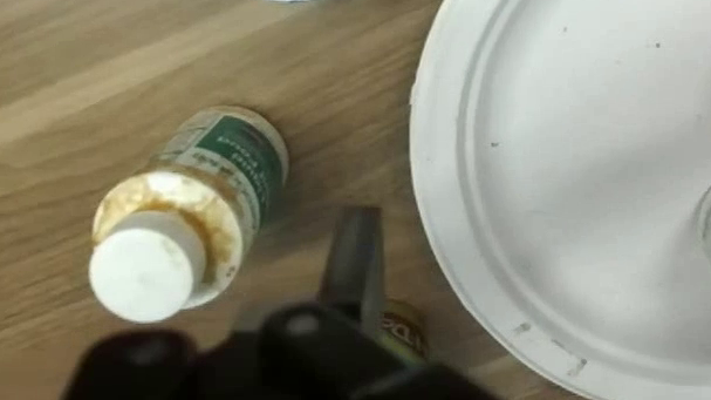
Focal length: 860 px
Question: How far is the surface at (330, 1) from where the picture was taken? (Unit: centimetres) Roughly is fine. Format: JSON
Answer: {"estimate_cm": 29}

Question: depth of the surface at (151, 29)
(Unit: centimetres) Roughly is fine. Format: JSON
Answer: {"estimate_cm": 30}

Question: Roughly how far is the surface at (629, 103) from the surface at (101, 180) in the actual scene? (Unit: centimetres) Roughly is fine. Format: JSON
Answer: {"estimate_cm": 19}

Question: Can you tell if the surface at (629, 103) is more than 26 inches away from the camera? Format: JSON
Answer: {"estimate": false}

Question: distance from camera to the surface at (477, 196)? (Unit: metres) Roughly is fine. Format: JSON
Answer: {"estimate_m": 0.30}

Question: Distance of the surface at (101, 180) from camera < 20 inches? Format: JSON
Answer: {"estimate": true}

